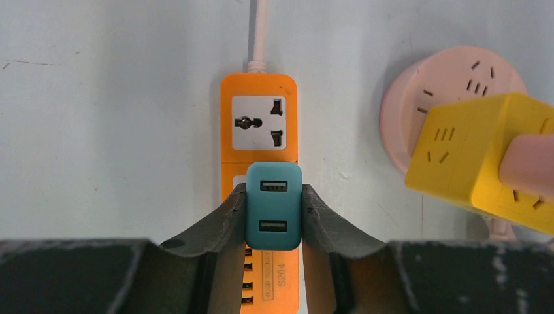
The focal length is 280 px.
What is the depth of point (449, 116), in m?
0.17
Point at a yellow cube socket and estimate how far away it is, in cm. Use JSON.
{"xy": [470, 150], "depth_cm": 14.1}
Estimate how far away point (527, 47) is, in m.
0.23
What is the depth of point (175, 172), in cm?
20.0
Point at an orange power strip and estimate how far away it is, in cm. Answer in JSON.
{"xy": [264, 98], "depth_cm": 17.5}
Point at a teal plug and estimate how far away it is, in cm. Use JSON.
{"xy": [274, 219], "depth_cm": 12.4}
